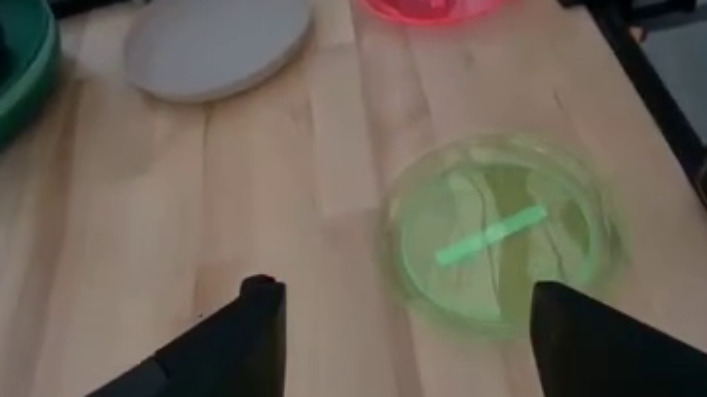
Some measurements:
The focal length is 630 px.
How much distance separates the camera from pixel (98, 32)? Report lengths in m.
~0.66 m.
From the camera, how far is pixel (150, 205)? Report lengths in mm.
~487 mm.
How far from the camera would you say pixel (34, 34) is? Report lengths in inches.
~24 in.
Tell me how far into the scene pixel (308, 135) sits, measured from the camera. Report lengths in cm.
~50 cm.
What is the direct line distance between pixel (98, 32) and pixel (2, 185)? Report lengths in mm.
~205 mm.
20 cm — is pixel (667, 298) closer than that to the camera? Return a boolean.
False
